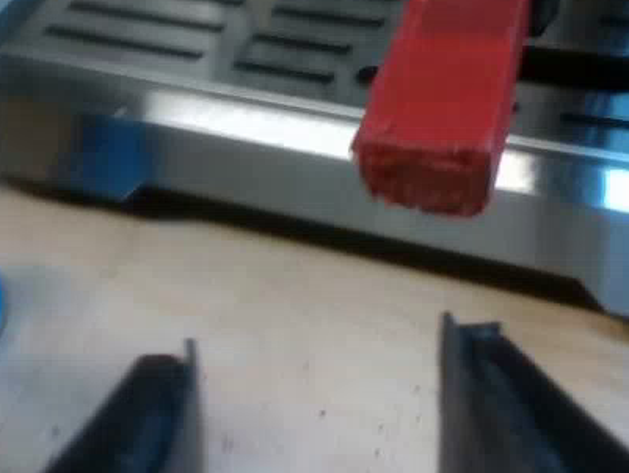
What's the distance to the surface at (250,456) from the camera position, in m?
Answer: 0.286 m.
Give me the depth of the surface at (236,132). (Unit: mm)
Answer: 311 mm.
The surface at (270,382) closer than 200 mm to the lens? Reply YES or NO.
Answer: NO.
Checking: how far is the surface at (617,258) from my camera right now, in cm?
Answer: 27.6 cm.
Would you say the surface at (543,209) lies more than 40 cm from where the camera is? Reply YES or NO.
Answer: NO.
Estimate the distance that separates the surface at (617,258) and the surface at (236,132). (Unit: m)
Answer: 0.124 m.
